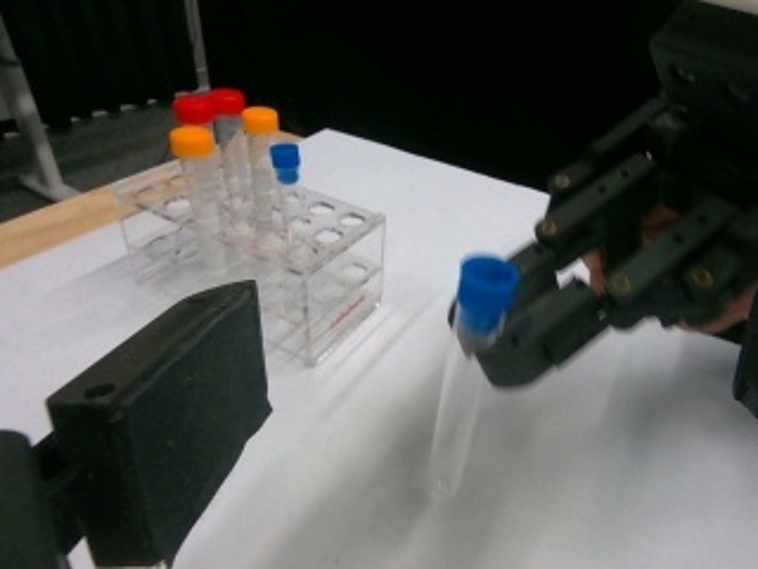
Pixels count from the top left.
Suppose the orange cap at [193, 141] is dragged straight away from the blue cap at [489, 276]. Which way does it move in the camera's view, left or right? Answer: left
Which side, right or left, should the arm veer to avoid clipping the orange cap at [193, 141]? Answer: right
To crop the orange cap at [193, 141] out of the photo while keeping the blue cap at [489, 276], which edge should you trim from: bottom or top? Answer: top
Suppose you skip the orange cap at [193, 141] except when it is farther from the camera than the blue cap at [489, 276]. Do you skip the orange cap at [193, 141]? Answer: no
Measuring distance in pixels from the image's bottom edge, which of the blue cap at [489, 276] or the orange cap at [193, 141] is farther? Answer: the orange cap
